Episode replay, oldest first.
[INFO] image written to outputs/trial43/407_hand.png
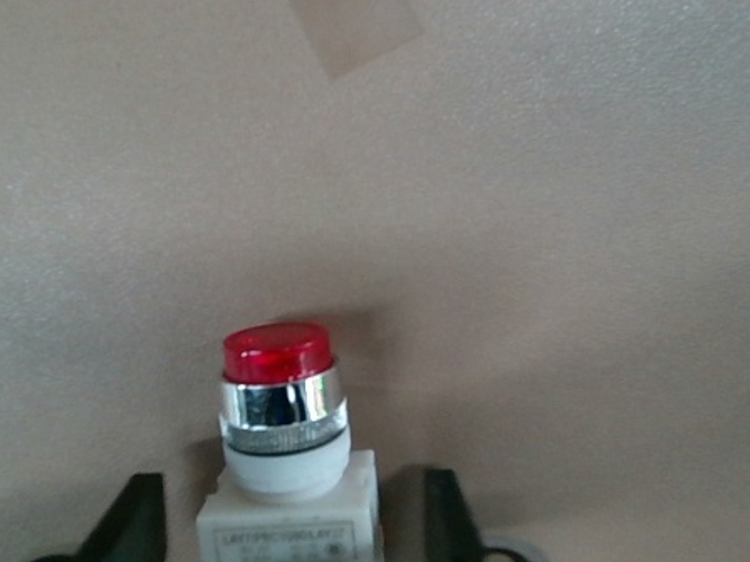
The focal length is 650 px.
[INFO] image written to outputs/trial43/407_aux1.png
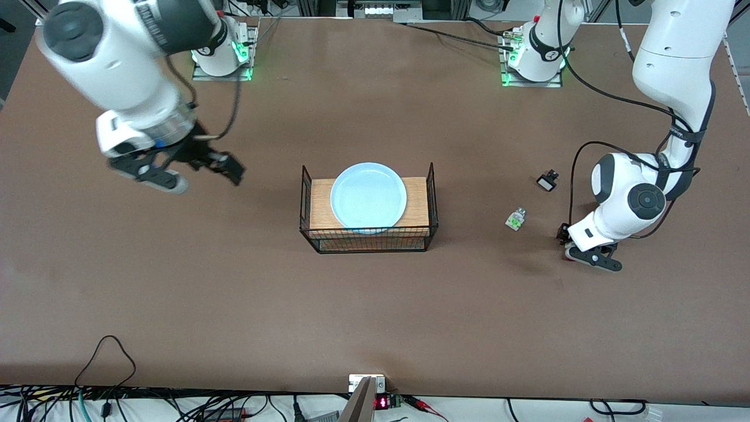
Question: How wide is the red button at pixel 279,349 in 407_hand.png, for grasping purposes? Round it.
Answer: For the red button at pixel 279,349 in 407_hand.png, the width is 2 cm.

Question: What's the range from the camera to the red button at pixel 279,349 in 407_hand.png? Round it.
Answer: The red button at pixel 279,349 in 407_hand.png lies at roughly 13 cm from the camera.

